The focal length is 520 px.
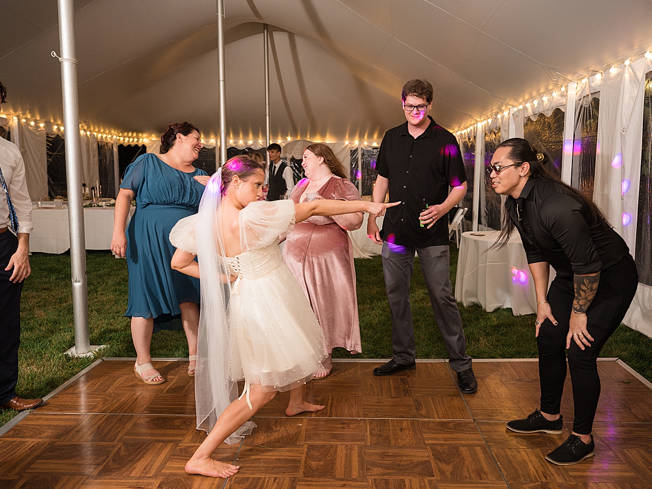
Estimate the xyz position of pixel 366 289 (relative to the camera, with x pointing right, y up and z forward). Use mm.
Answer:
(468, -519, 6050)

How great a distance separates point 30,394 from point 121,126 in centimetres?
1137

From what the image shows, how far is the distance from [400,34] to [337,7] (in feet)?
4.11

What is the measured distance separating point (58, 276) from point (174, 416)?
4934 mm

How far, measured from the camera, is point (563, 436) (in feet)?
8.08

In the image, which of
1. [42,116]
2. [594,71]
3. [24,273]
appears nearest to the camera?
[24,273]

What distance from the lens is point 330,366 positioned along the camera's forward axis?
11.1ft

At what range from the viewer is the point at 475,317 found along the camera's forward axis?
15.6ft

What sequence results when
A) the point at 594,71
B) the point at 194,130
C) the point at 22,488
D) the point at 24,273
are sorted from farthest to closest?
the point at 594,71, the point at 194,130, the point at 24,273, the point at 22,488

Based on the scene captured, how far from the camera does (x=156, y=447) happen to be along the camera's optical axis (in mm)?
2435

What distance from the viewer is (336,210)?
91.1 inches

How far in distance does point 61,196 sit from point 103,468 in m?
8.76

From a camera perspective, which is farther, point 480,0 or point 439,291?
point 480,0

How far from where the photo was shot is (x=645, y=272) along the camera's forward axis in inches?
167

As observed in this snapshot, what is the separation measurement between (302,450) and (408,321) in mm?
1172

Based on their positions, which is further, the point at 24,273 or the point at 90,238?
the point at 90,238

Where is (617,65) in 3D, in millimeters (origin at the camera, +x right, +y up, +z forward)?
(2538, 1562, 4473)

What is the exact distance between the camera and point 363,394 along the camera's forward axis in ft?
9.91

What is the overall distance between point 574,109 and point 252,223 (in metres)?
4.49

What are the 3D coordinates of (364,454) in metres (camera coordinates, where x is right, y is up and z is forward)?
(0.18, -0.94, 2.33)

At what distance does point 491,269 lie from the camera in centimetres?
490

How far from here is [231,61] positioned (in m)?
11.4
